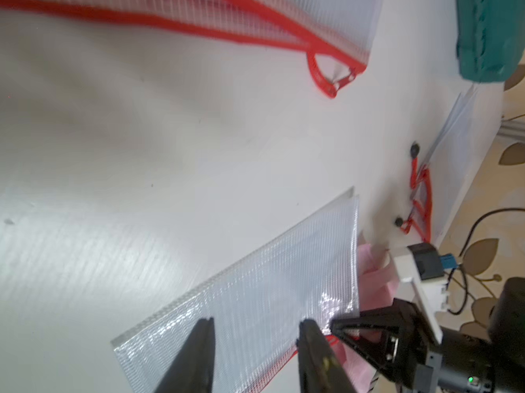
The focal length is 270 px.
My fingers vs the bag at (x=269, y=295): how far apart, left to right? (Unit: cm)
1.1 cm to the right
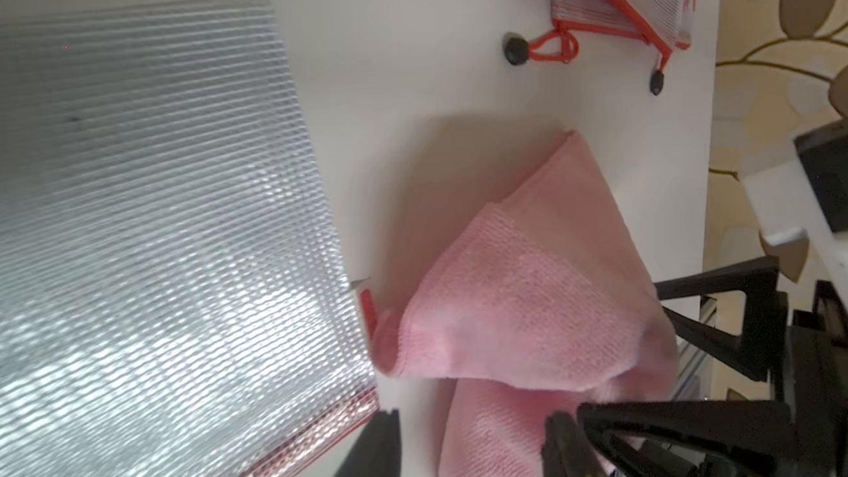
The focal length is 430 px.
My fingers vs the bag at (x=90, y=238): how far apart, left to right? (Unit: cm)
11.5 cm to the left
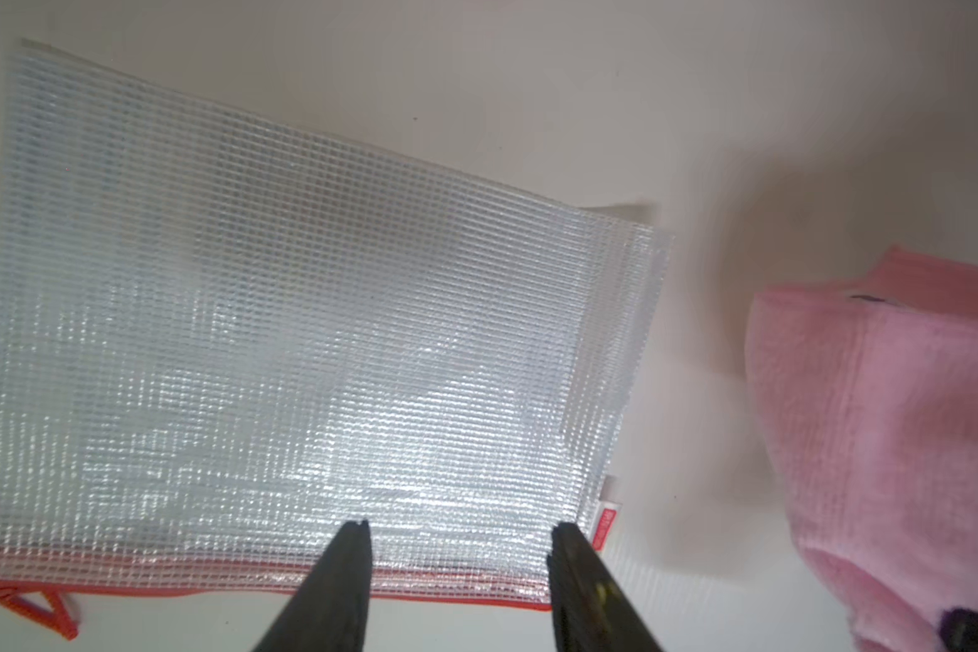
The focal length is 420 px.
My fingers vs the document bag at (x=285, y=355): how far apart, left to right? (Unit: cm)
6.9 cm to the left
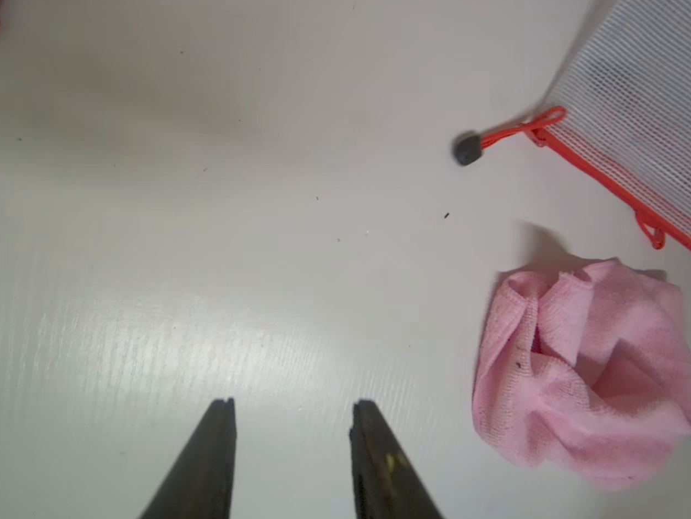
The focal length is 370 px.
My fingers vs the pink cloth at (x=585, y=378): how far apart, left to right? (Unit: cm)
22.4 cm to the right
